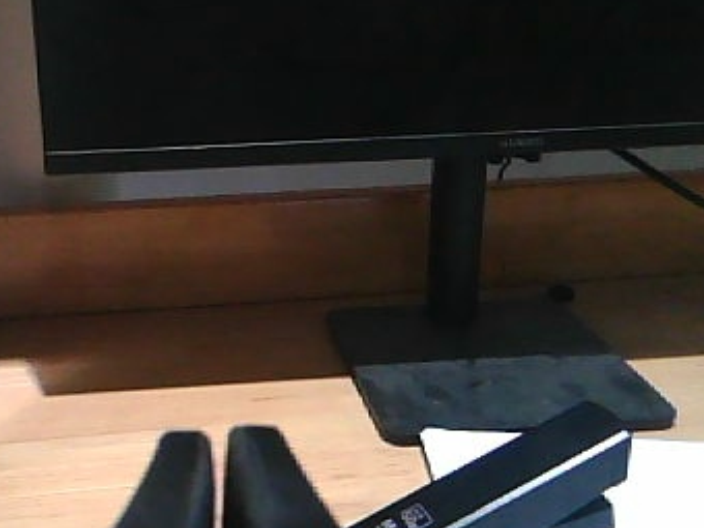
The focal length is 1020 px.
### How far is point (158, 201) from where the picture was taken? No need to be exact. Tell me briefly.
That's 73 cm.

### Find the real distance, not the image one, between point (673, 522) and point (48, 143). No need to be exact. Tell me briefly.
roughly 36 cm

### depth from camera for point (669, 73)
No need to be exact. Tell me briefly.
The depth is 60 cm.

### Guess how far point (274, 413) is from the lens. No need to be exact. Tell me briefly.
About 61 cm from the camera.

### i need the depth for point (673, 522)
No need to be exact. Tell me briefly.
Point (673, 522) sits about 52 cm away.

